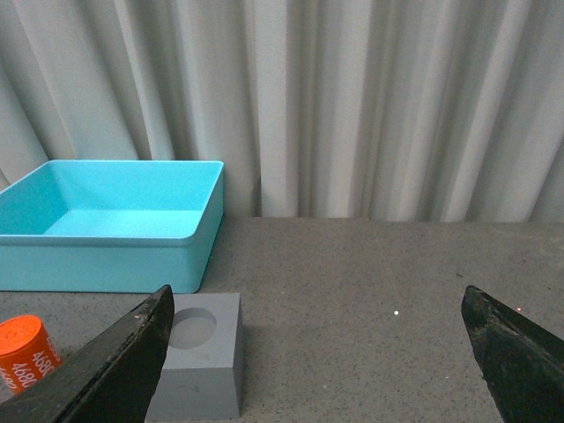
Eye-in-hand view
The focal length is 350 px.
Operator: What side-to-side motion aligns the claw with the round-recess cube in mm? Answer in JSON. Positive means right.
Robot: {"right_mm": -82}
Operator: Give me the side offset to the cylinder, measured from the fingertips. Answer in mm. Answer in JSON. Count right as positive.
Robot: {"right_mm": -231}
Operator: What forward advance puts the fingertips level with the round-recess cube in mm? Answer in JSON.
Robot: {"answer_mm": 127}
Operator: How far into the scene is the cylinder, counting from the camera in mm? Answer in JSON.
Robot: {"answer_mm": 305}
